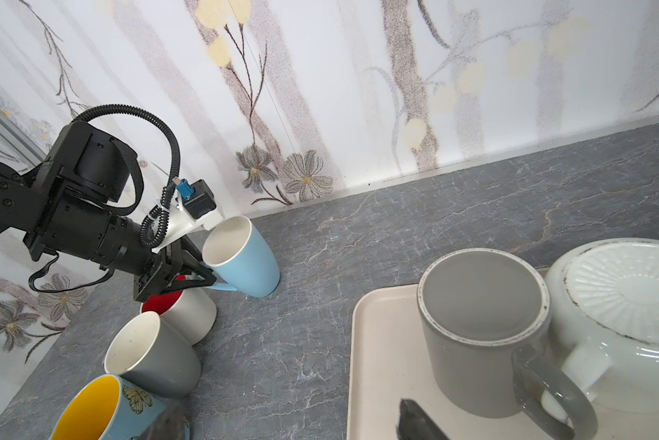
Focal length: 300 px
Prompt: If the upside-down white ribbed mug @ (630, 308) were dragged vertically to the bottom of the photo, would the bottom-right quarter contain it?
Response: yes

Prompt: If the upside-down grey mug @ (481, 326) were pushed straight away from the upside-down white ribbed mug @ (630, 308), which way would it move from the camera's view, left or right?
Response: left

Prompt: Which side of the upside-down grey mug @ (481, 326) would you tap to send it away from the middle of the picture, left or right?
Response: left

